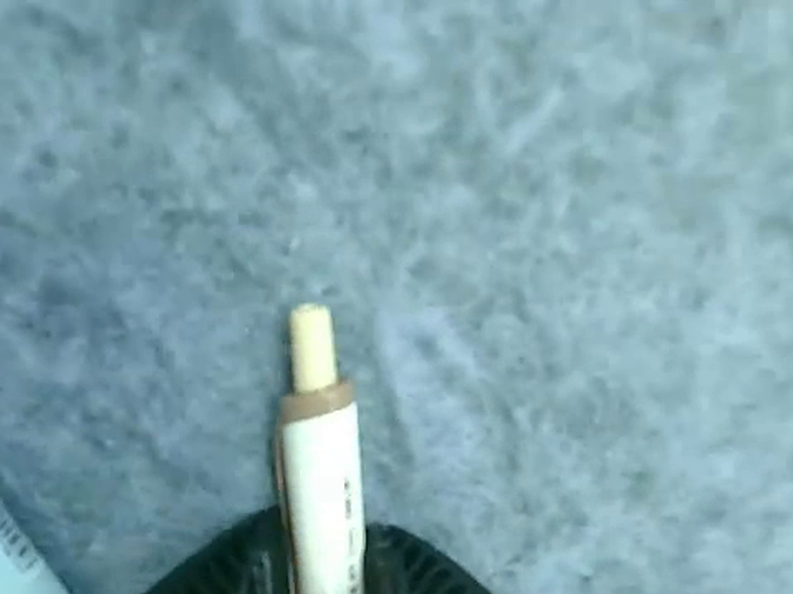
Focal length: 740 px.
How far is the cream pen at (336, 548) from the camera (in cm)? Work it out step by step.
Actual span ≈ 1.2 cm
Endpoints: (288, 552), (364, 547)
Span in the image = √((364 − 288)² + (552 − 547)²) = 76 px
Distance from the camera = focal length × actual span ÷ span in the image = 740 × 1.2 ÷ 76 = 11.7 cm
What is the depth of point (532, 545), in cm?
11.8
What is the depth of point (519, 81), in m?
0.091
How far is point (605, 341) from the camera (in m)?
0.104
